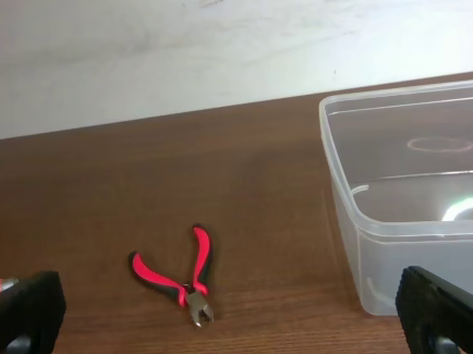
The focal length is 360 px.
State the distance between the gripper fingertips and the container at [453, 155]. Answer in inches. Answer: 13.9
